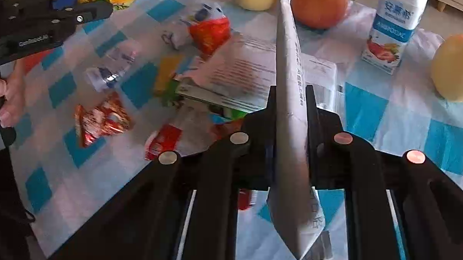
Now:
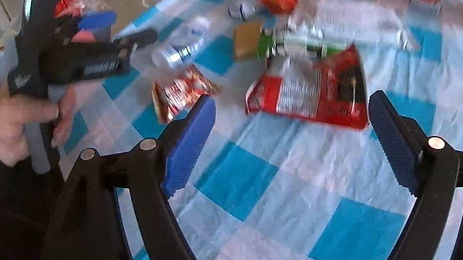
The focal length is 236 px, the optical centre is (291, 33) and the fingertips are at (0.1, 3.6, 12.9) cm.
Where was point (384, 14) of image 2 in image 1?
[321, 71]
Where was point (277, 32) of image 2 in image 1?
[182, 82]
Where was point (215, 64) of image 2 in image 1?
[135, 95]
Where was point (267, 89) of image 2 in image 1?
[166, 140]
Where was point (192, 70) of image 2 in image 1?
[111, 100]
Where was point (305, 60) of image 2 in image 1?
[208, 118]
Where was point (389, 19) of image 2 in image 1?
[325, 78]
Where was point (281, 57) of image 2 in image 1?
[185, 109]
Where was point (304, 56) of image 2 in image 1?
[207, 113]
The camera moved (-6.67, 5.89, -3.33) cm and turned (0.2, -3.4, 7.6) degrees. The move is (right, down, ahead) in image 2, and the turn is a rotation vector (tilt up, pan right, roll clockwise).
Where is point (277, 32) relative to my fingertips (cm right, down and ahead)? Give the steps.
In image 1: (182, 82)
Lens distortion: too large to triangulate
Depth ≈ 23.6 cm
Right of the camera = (x - centre x) * depth / focal length = (277 - 291) * 23.6 / 236 = -1.4 cm
Down from the camera = (y - centre y) * depth / focal length = (32 - 33) * 23.6 / 236 = -0.1 cm
From the fingertips = (right, down, depth) - fingertips = (-1.4, -0.1, 23.6) - (0.1, 3.6, 12.9) = (-1.5, -3.7, 10.7) cm
Between the fingers? no
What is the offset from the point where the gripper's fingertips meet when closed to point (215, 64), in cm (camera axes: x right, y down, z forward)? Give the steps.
In image 1: (135, 95)
Lens distortion: too large to triangulate
Depth ≈ 26.8 cm
Right of the camera ≈ -9.0 cm
Down from the camera ≈ 3.6 cm
From the fingertips = (right, down, depth) - fingertips = (-9.0, 3.6, 26.8) - (0.1, 3.6, 12.9) = (-9.1, 0.0, 13.9) cm
Between the fingers? no
